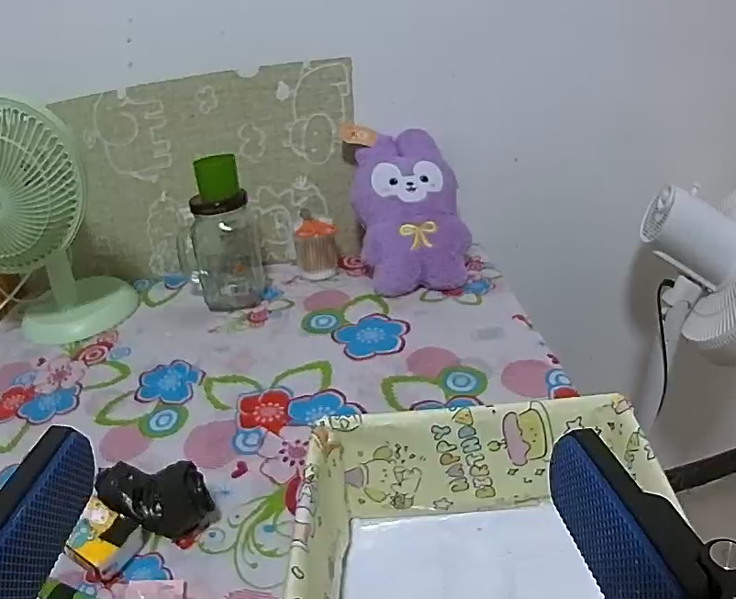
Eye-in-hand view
Tell me whether pixel x=519, y=400 is closer to the camera than pixel x=658, y=204. True or false?
true
farther from camera: pixel x=503, y=380 or pixel x=463, y=177?
pixel x=463, y=177
If you measured straight from pixel x=463, y=177 to pixel x=503, y=380 with a ruler, what would you get? I need it in centimeters.
about 37.2 cm
In the actual world, pixel x=250, y=73 is how far from pixel x=457, y=16? I need it in centimeters.
about 29.2 cm
So is pixel x=250, y=73 further from the camera than 31 cm, would you say? True or false?
true
